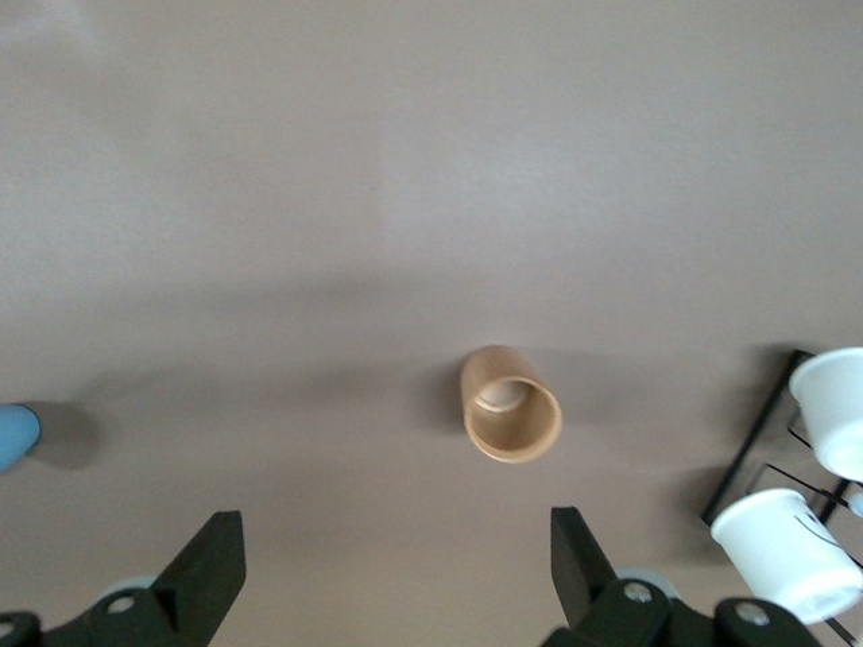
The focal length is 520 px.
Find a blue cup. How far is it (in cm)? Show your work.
Position in the image: (15, 434)
Edges: (21, 403), (21, 458)
Apparent span = 458 - 403 = 55 px
Real span ~ 6.3 cm
Distance from the camera = focal length * real span / apparent span = 520 * 6.3 / 55 = 59.6 cm
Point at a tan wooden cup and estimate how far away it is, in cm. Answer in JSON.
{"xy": [511, 402], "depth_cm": 56.6}
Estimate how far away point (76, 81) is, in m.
0.520
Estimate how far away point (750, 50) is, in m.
0.512
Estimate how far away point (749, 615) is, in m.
0.094
